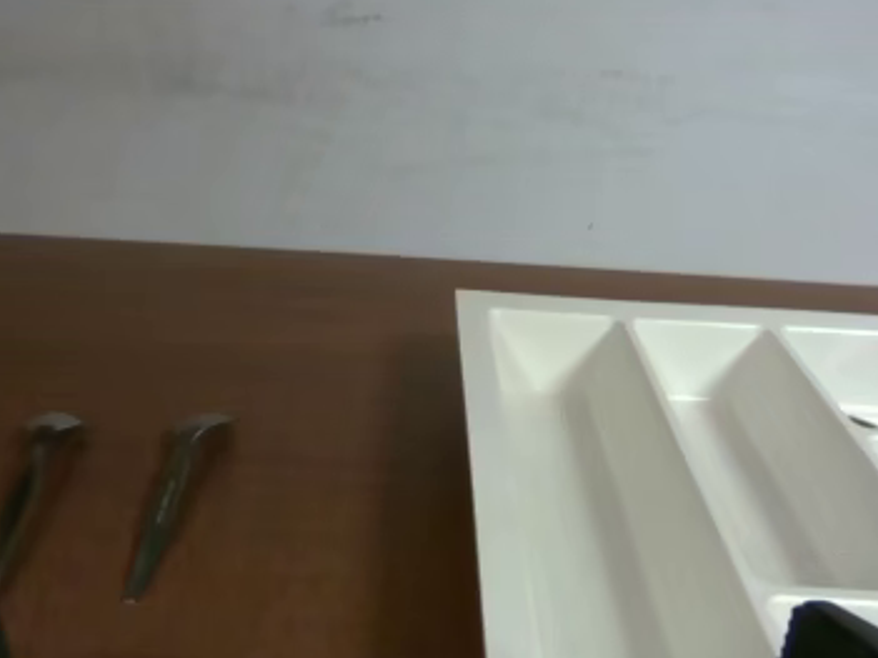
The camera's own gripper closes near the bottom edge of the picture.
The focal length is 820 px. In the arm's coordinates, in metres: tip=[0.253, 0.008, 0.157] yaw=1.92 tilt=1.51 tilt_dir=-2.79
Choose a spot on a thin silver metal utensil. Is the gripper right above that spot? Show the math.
Thin silver metal utensil: pixel (196, 426)
Spot straight below the gripper: below the image
Error right in the image ≈ -0.096 m
Error up in the image ≈ 0.280 m
Image right, in the arm's axes = (cos(yaw), sin(yaw)) = (cos(1.92), sin(1.92)) = (-0.342, 0.940)
Image up, in the arm's axes = (-sin(yaw), cos(yaw)) = (-0.940, -0.342)
Move = error right * image right + error up * image up = -0.096 * (-0.342, 0.940) + 0.280 * (-0.940, -0.342) = (-0.230, -0.186) m
Target = tip + move = (0.253, 0.008) + (-0.230, -0.186) = (0.023, -0.178) m
Length of the move = sqrt((-0.230)^2 + (-0.186)^2) = 0.296 m
Lined up (within 0.02 m)? 0.296 >= 0.02, so no
